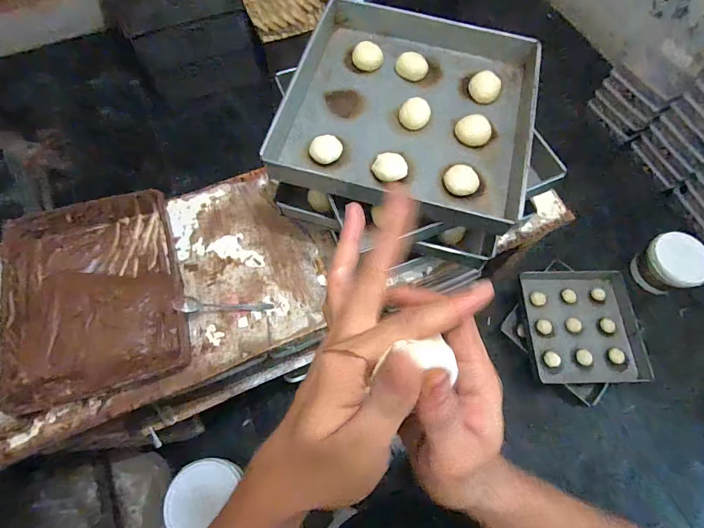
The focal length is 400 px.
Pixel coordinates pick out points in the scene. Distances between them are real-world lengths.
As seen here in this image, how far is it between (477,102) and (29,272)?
0.919 m

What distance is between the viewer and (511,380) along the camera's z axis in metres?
1.558

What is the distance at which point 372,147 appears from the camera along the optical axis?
70.9cm

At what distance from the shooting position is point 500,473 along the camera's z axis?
256 millimetres

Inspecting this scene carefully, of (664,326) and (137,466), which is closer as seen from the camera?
(137,466)

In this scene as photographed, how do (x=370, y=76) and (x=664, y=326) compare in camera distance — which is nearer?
(x=370, y=76)

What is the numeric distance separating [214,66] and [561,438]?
2.177m

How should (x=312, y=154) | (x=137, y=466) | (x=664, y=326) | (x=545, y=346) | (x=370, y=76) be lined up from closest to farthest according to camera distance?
(x=312, y=154), (x=370, y=76), (x=137, y=466), (x=545, y=346), (x=664, y=326)

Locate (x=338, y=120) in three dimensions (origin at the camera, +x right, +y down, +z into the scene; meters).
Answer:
(-0.024, -0.266, 0.730)

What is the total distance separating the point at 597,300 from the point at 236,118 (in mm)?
1850

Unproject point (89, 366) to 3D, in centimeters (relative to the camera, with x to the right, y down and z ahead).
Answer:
(-46.2, 17.9, 71.7)

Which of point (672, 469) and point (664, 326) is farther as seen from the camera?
point (664, 326)

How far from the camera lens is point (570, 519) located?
0.905 feet

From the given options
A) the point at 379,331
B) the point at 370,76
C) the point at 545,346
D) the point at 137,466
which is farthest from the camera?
the point at 545,346

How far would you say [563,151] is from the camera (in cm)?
220.5

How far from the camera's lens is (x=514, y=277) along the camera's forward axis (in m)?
1.560

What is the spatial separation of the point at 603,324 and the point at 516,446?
1.928 ft

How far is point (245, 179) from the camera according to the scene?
0.909 meters

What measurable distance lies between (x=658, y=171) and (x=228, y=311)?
206.7cm

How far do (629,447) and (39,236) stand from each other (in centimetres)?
187.2

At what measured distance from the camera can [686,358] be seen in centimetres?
160.5

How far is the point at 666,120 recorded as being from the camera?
1738 millimetres

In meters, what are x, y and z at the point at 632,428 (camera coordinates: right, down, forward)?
(1.027, 0.599, 1.437)
